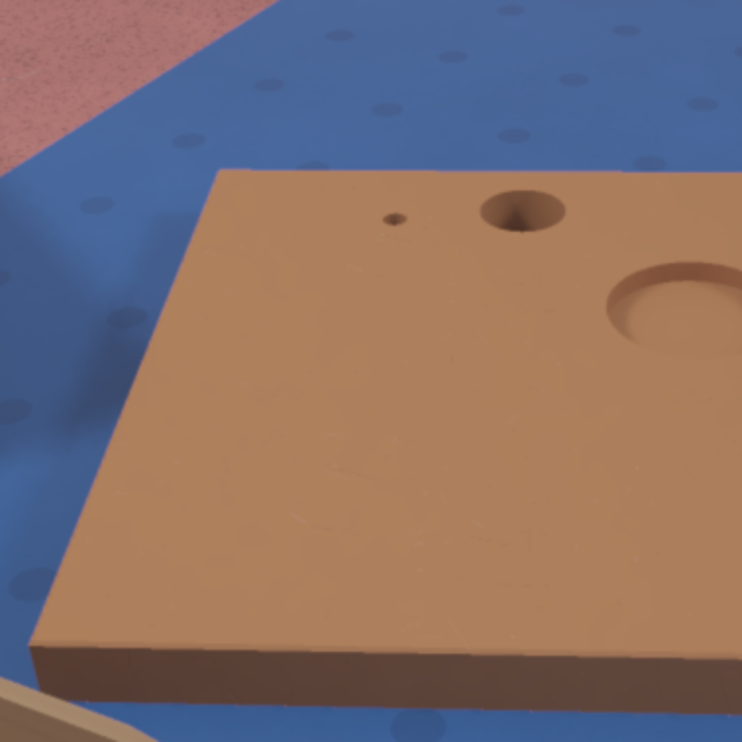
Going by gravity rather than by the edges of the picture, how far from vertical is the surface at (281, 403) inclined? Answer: about 90 degrees
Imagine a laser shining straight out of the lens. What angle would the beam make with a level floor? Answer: about 35 degrees
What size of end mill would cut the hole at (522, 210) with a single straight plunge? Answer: about 16 mm
